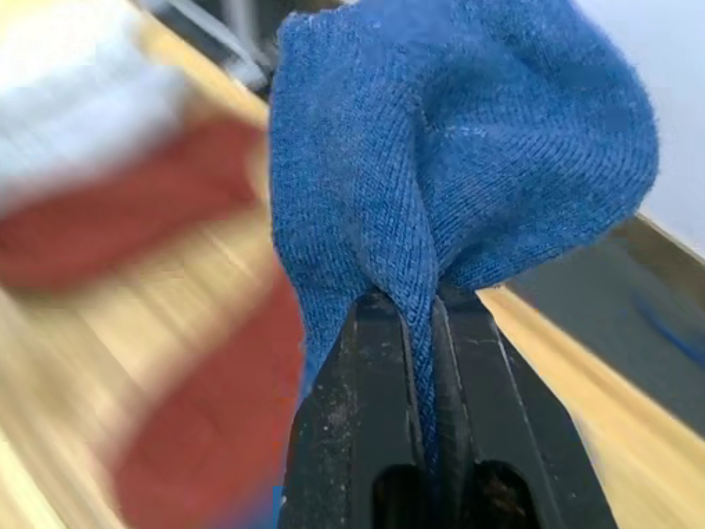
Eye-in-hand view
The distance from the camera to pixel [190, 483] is 0.244 metres.
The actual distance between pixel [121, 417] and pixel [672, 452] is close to 0.259 metres.
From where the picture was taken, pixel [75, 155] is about 0.338 metres away.
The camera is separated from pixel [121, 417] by 0.260 metres.
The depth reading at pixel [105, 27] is 0.410 metres.
